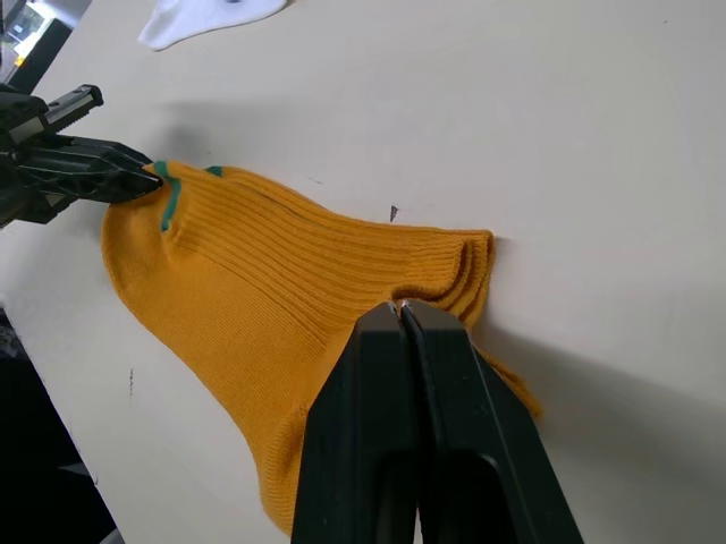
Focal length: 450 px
Which is the more faraway one, point (651,291) or point (436,177)?
Answer:
point (436,177)
Which is the more faraway one, point (177,256) or point (627,305)?
Answer:
point (177,256)
Which is the more faraway one, point (389,204) or point (238,48)?
Answer:
point (238,48)
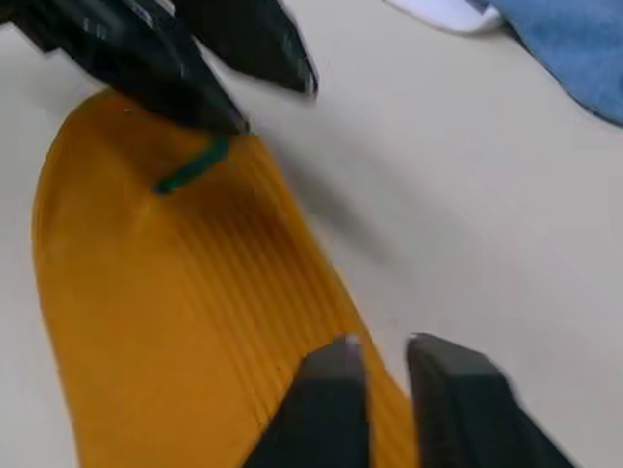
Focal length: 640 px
Which is the more faraway one, point (255,243) or point (18,457)?
Answer:
point (255,243)
Which is the more faraway one, point (121,172) or point (224,331)?
Answer:
point (121,172)
Which is the more faraway one, point (335,222) or point (25,403)?
Answer:
point (335,222)
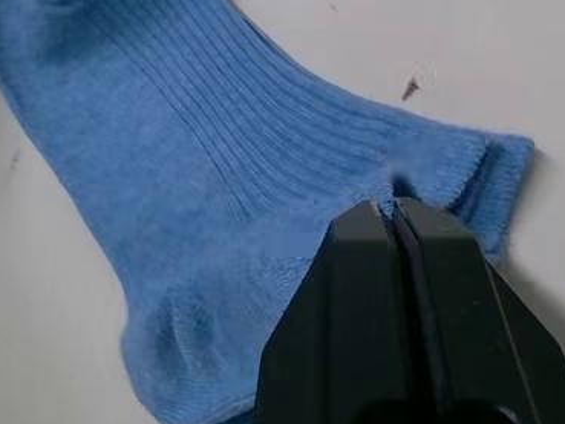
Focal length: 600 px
Which is the more faraway one, point (403,260) or point (409,195)?
Answer:
point (409,195)
Which is the more faraway one, point (199,389) or point (88,414)?
Answer:
point (88,414)
